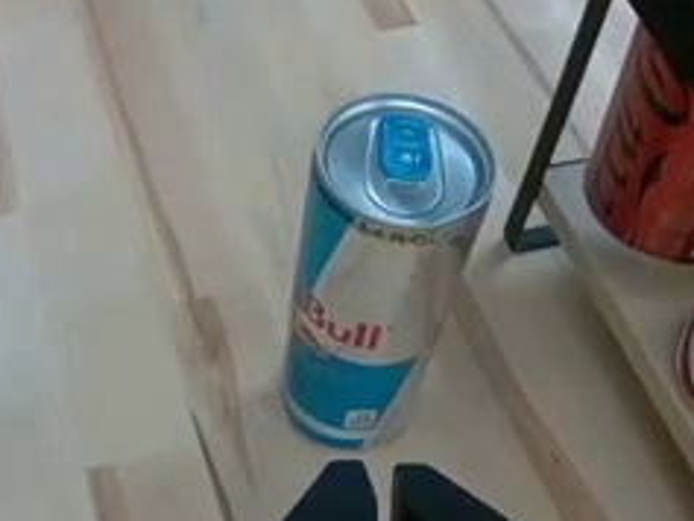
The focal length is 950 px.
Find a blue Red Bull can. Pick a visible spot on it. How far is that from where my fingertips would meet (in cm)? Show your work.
Where the fingertips would meet: pixel (400, 510), depth: about 10.9 cm
Blue Red Bull can: pixel (396, 200), depth: about 26.1 cm
Ahead = object depth - fingertip depth = 26.1 - 10.9 = 15.2 cm
Right of the fingertips: about 1.4 cm
Down from the fingertips: about -5.9 cm
Total distance = sqrt(ahead^2 + right^2 + down^2) = sqrt(15.2^2 + 1.4^2 + (-5.9)^2) = 16.4 cm
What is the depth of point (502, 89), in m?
0.49
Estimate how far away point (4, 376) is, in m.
0.37
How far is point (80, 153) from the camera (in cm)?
43.6
